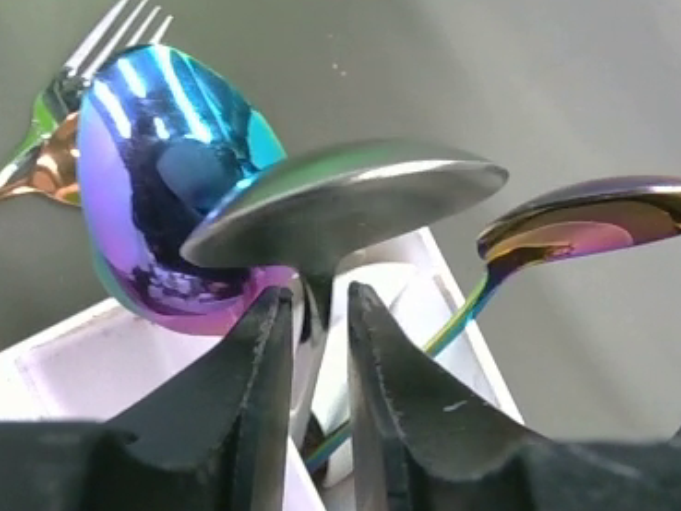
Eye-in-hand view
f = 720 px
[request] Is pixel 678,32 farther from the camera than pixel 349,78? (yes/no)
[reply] Yes
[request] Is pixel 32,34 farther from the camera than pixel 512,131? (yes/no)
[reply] No
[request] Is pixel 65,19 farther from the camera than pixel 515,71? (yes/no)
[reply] No
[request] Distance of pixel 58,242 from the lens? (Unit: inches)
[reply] 10.7 inches
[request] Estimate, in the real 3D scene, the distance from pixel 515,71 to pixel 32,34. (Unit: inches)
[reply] 9.1 inches
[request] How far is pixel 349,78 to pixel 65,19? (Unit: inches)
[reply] 5.0 inches
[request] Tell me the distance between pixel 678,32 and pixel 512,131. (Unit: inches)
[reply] 5.6 inches
